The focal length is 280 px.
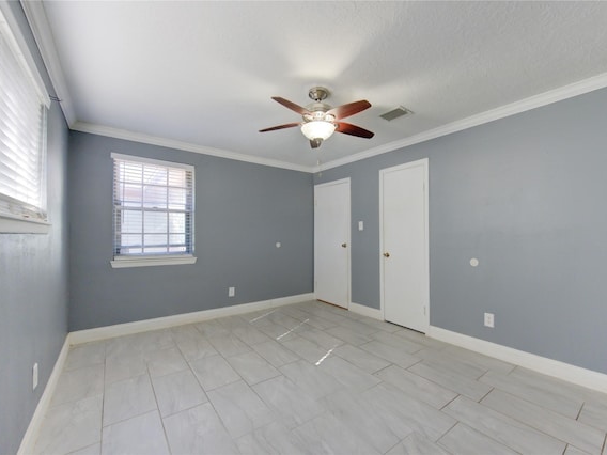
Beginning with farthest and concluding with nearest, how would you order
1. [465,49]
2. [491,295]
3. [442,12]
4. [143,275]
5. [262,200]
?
1. [262,200]
2. [143,275]
3. [491,295]
4. [465,49]
5. [442,12]

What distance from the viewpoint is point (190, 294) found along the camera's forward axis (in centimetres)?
384

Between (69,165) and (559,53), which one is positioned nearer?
(559,53)

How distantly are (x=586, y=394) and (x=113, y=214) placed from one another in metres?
4.84

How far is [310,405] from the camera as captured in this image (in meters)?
1.98

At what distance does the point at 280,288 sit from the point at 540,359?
340cm

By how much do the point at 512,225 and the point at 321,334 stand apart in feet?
7.77

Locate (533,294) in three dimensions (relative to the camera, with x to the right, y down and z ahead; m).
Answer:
(2.12, 0.61, 2.42)

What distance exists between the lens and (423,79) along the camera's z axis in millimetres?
2199

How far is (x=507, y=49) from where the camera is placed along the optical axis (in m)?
1.82

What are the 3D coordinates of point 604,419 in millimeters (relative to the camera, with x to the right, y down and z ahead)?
(2016, 1284, 1739)

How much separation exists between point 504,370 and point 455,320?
0.65 meters

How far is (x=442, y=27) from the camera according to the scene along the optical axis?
1.65 meters

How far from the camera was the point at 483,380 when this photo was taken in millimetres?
2241

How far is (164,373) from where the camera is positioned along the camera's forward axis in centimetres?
248

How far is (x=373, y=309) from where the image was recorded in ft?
13.0

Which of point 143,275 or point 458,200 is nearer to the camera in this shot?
point 458,200

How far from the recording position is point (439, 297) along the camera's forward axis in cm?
315

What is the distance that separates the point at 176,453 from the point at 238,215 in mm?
3094

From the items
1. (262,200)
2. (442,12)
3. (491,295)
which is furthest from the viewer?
(262,200)

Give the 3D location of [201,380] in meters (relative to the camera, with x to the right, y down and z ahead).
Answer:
(-0.84, 1.28, 2.34)

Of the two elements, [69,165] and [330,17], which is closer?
[330,17]

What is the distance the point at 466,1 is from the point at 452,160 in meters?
1.85
